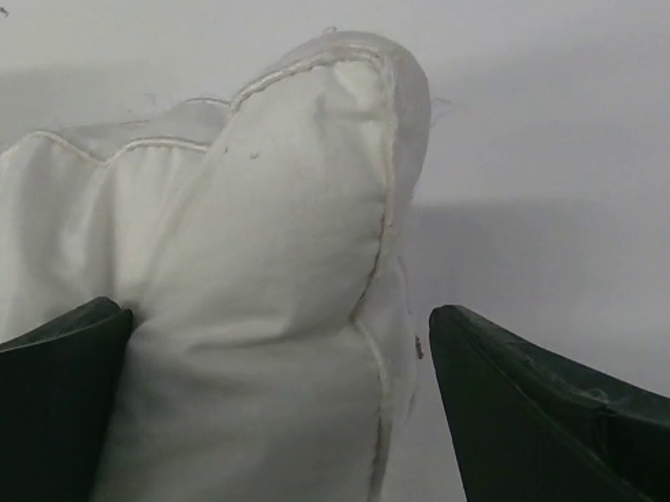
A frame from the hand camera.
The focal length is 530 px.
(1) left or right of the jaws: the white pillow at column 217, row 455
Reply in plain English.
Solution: To reach the white pillow at column 217, row 455, the hand has to go left.
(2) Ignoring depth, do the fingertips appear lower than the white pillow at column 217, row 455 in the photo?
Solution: No.
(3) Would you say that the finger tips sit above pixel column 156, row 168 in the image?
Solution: No.
